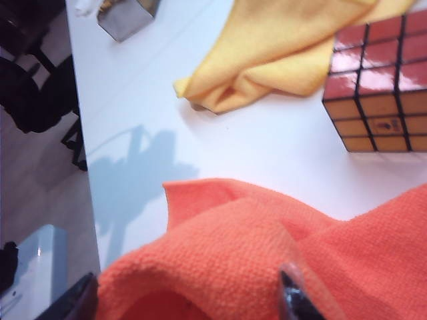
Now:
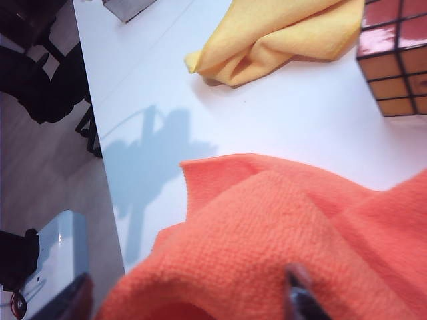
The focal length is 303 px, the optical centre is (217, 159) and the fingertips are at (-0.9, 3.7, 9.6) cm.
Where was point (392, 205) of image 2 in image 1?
[350, 235]
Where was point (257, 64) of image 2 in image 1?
[240, 94]
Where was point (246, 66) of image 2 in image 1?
[230, 95]
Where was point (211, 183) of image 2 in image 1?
[191, 204]
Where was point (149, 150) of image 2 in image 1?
[134, 169]
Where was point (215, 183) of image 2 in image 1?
[195, 205]
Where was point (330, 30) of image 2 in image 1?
[306, 69]
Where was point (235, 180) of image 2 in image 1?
[214, 203]
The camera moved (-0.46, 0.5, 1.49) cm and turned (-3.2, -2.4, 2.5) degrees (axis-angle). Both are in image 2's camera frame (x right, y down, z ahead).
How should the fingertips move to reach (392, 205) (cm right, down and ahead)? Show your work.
Same point in image 1: (350, 235)
Lens distortion: small
With the camera's turn undone = (350, 235) rotated by (3.2, 2.4, -2.5) degrees = (367, 212)
Disparity in x = 367 − 392 = -25 px
Pixels from centre = 367 − 217 = 150 px
Depth = (focal length × move right − pixels from centre × move ahead) ÷ disparity = (303 × (-0.46) − 150 × 1.49) ÷ (-25) = (-139.38 − 223.5) ÷ (-25) = -362.88 ÷ (-25) = 14.5 cm
Right of the camera = (x − centre x) × depth ÷ focal length = (392 − 217) × 14.5 ÷ 303 = 8.4 cm
Down from the camera = (y − centre y) × depth ÷ focal length = (205 − 159) × 14.5 ÷ 303 = 2.2 cm
Offset = (right, down, depth) − fingertips = (8.4, 2.2, 14.5) − (-0.9, 3.7, 9.6) = (9.3, -1.5, 4.9) cm
Is that point where the fingertips would close? no
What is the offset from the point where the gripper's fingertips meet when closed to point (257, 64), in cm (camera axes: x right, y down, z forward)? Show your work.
Same point in image 1: (240, 94)
Lens distortion: small, but the shift is too small to rely on once the turn is undone
Depth by eye ≈ 27.4 cm
Right of the camera = (x − centre x) × depth ÷ focal length = (257 − 217) × 27.4 ÷ 303 = 3.6 cm
Down from the camera = (y − centre y) × depth ÷ focal length = (64 − 159) × 27.4 ÷ 303 = -8.6 cm
Offset = (right, down, depth) − fingertips = (3.6, -8.6, 27.4) − (-0.9, 3.7, 9.6) = (4.5, -12.3, 17.8) cm
Is that point where the fingertips would close? no
